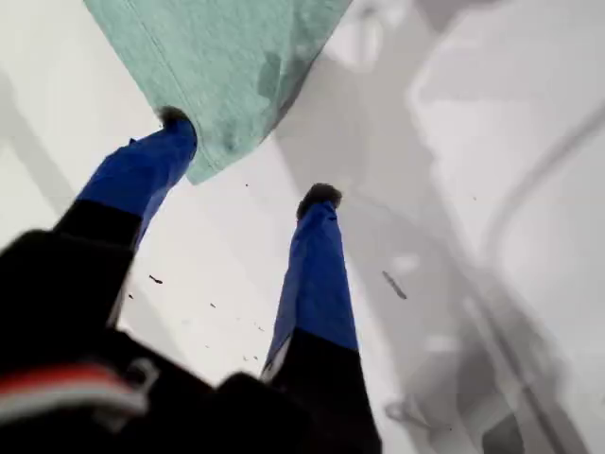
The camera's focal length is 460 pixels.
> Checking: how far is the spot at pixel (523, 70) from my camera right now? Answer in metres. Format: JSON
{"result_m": 0.156}
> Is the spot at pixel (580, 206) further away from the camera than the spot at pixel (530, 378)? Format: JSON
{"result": false}
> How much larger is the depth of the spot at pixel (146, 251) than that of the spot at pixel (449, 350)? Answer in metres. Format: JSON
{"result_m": 0.080}
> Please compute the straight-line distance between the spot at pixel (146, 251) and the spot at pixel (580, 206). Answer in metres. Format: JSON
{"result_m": 0.234}
